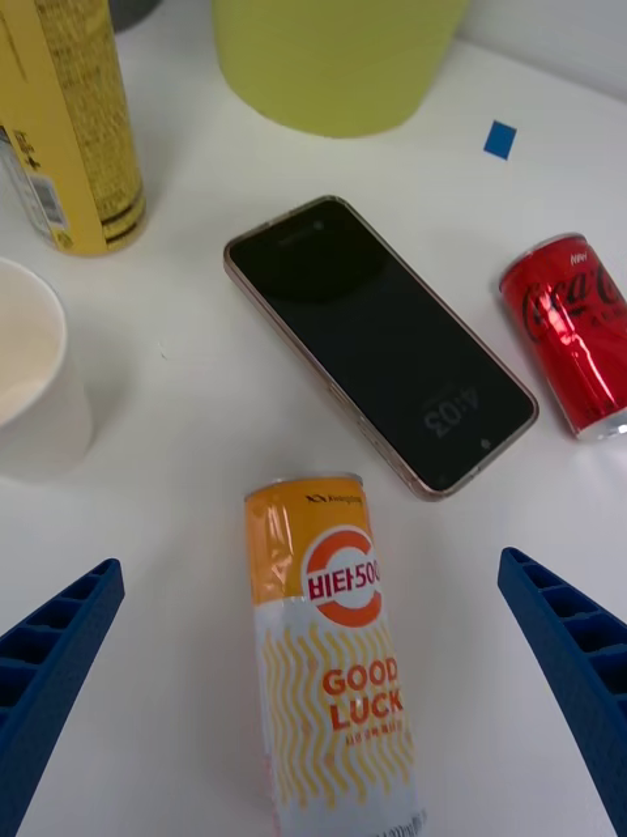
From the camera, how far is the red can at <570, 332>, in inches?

10.4 inches

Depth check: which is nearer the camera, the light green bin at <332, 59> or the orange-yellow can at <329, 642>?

The orange-yellow can

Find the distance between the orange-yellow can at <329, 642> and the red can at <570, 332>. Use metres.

0.196 metres

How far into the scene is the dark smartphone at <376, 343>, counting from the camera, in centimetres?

24.4 centimetres

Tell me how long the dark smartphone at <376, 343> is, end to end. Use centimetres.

16.1 centimetres

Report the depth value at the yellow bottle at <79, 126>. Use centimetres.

21.4 centimetres

